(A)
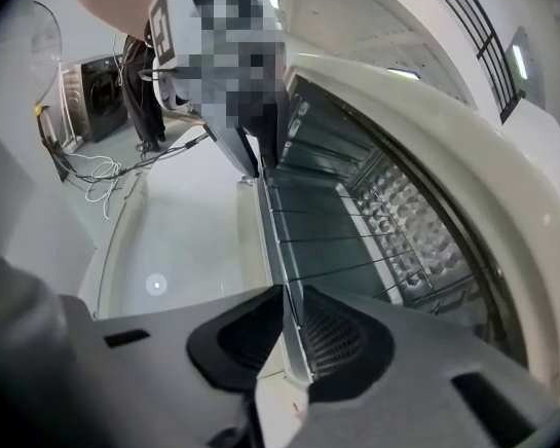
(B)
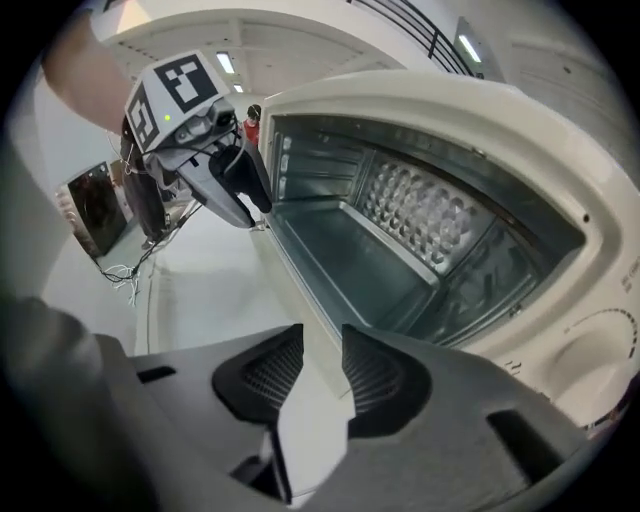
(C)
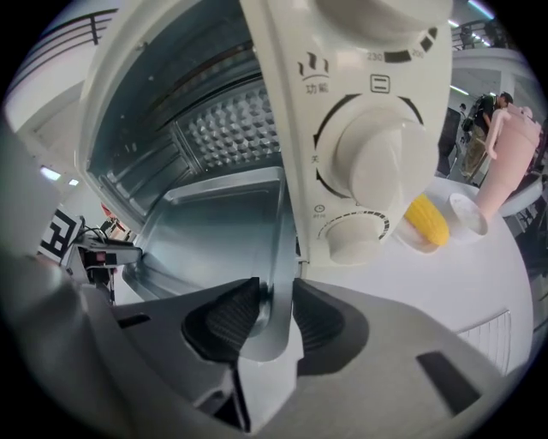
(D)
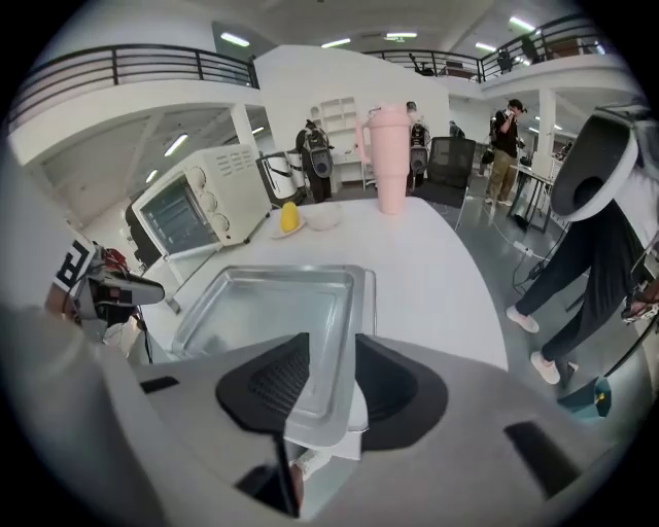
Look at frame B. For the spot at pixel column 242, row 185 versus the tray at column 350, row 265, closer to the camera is the spot at pixel column 242, row 185.
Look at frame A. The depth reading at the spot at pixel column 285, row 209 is 0.250m.
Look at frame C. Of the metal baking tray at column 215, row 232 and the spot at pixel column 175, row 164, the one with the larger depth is the spot at pixel column 175, row 164.
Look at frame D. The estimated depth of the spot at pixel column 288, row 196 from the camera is 2.791m.
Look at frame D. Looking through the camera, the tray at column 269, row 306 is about 0.232m away.
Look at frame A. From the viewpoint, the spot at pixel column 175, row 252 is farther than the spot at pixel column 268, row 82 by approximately 0.087m.
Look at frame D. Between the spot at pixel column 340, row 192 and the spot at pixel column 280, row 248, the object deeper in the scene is the spot at pixel column 340, row 192.
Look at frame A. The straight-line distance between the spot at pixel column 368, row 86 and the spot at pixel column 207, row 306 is 0.143m.
